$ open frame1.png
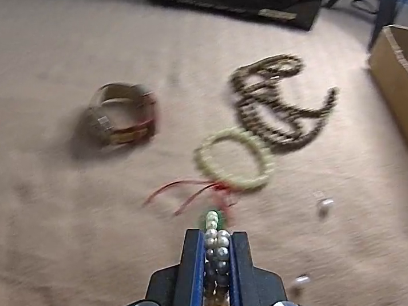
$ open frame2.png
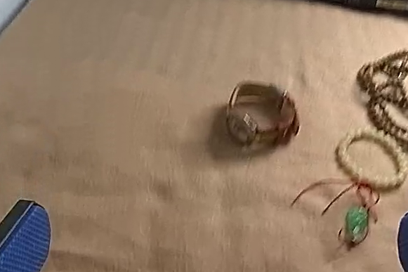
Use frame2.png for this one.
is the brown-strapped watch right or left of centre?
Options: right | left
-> right
